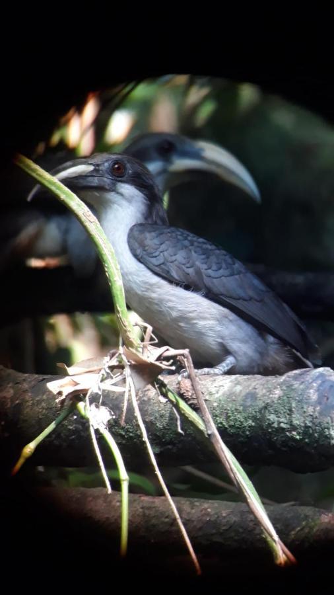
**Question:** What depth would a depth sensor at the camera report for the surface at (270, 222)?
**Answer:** It's about 1.507 m away.

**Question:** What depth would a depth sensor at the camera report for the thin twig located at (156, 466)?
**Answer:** It's about 0.970 m away.

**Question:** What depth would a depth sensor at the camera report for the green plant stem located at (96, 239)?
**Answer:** It's about 0.963 m away.

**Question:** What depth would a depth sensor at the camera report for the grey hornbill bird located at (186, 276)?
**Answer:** It's about 1.189 m away.

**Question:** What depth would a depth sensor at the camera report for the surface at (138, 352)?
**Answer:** It's about 0.964 m away.

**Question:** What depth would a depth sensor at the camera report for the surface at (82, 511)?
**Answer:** It's about 1.032 m away.

